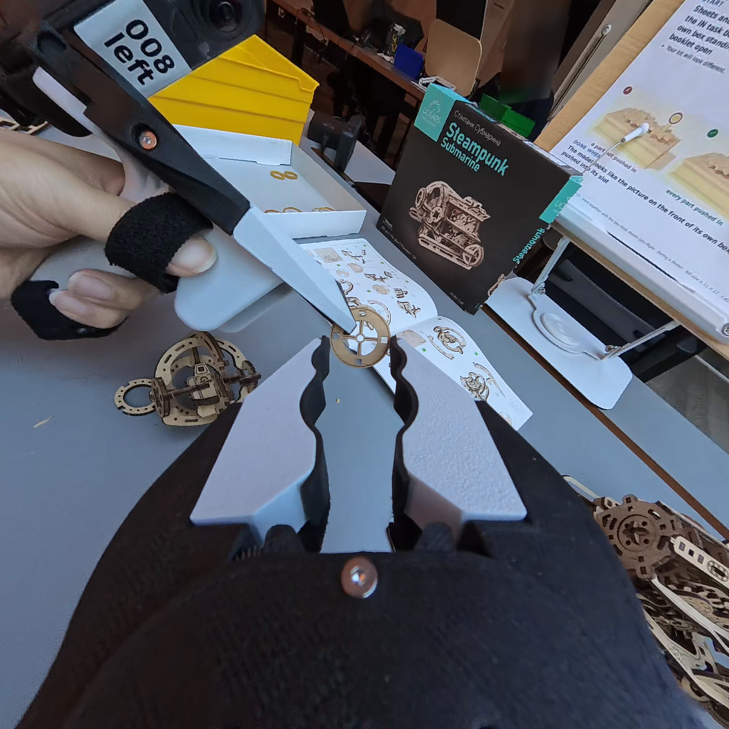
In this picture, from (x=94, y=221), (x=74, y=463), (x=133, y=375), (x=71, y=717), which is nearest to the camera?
(x=71, y=717)

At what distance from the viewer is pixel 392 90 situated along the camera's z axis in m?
1.83

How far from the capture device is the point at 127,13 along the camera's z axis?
126mm

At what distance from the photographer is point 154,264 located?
11.8cm

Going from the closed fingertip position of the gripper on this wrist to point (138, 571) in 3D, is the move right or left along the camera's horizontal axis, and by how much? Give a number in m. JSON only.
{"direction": "left", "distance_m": 0.039}

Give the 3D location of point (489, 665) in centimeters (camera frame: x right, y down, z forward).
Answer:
(1.7, 4.1, 4.1)

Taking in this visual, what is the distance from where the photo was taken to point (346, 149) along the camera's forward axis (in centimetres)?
51.6

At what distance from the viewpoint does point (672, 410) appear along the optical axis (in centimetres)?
43.6

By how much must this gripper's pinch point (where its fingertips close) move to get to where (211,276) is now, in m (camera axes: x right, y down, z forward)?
(-0.065, -0.025, -0.020)

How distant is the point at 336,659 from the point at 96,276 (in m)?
0.17

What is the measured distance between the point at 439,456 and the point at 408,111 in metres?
2.28

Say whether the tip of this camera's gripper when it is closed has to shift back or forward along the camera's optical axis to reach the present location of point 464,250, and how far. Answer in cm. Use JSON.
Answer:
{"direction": "forward", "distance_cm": 21.6}

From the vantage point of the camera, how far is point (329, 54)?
1959 mm

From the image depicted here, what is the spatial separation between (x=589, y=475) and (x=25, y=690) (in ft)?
1.27

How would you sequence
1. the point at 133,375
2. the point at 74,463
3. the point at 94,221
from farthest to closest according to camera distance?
the point at 133,375 > the point at 74,463 > the point at 94,221

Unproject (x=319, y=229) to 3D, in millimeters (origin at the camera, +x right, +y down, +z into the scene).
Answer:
(-56, -166, 375)

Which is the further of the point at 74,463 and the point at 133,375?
the point at 133,375

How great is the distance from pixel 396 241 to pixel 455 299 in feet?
0.40

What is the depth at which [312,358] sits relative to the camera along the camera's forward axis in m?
0.12

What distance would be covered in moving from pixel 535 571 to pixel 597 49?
469.0cm

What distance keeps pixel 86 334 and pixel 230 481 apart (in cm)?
14.6

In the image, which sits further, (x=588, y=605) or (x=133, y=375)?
(x=133, y=375)

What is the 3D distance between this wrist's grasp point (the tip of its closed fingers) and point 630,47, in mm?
419

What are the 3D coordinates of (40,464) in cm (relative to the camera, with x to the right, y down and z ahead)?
(-16.6, 5.1, 15.7)

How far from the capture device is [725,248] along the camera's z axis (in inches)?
10.61

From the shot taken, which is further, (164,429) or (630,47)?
(630,47)

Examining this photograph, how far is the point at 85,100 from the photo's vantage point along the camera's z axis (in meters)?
0.11
